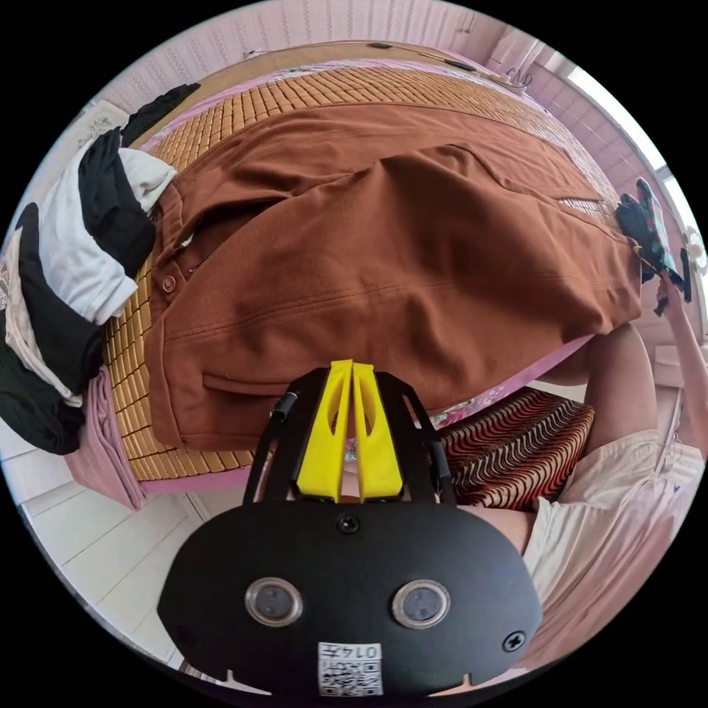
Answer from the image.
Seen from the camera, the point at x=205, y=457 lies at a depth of 19.1 centimeters.
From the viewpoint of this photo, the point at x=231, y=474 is 19.3 centimeters away.
